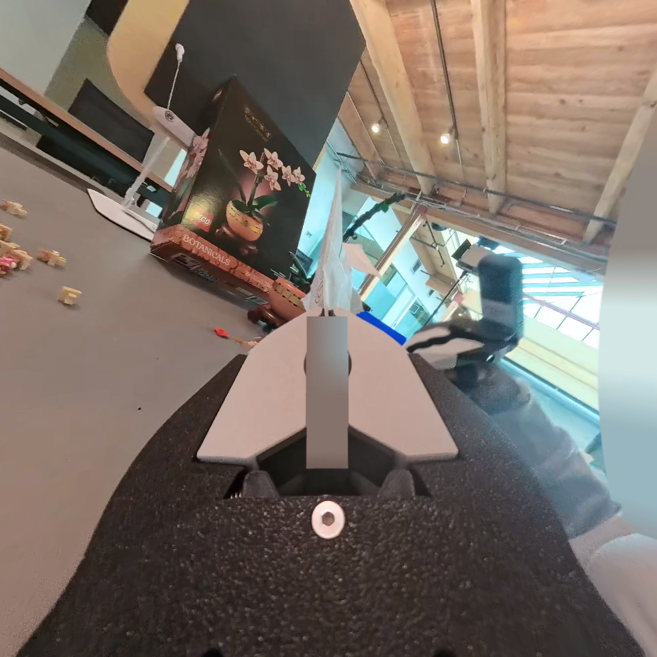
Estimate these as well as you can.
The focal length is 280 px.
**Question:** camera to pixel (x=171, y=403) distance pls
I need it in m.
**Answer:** about 0.14 m

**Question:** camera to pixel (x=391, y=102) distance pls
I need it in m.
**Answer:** about 3.44 m

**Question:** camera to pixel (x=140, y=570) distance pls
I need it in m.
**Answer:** about 0.04 m

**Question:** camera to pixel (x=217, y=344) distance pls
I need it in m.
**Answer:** about 0.24 m

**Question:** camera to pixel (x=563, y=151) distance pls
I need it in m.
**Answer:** about 2.92 m

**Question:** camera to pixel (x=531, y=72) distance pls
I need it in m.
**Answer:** about 2.48 m

